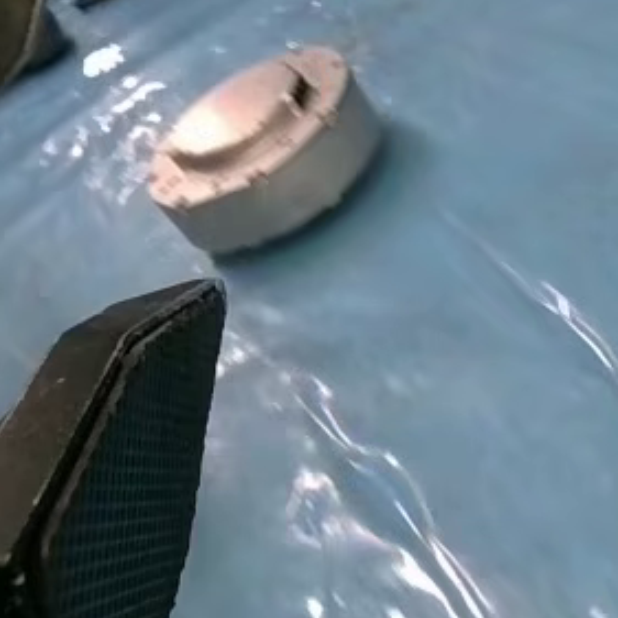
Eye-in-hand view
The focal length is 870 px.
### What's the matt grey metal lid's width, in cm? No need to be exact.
To grasp the matt grey metal lid, the gripper must open about 9 centimetres.

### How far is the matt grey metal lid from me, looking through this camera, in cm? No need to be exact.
The depth of the matt grey metal lid is 32 centimetres.

